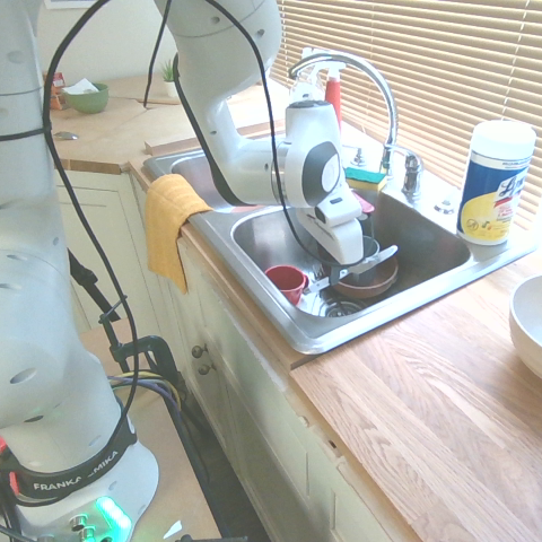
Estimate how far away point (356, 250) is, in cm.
73.5
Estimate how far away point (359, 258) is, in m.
0.745
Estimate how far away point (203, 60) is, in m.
0.454
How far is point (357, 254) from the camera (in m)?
0.740
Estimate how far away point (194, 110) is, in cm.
55.6
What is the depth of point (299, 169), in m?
0.606
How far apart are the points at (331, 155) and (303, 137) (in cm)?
4.7
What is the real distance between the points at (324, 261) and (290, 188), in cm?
26.3
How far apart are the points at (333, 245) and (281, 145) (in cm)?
20.2
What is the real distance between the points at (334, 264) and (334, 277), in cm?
3.4
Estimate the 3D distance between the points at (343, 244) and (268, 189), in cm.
15.9
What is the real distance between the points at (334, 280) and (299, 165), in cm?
31.4
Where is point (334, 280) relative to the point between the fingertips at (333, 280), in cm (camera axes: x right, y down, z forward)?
0.2, 0.0, -1.5
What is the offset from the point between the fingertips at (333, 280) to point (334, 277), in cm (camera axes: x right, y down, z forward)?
0.2, -0.7, -2.2
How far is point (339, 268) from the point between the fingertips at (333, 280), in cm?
4.2
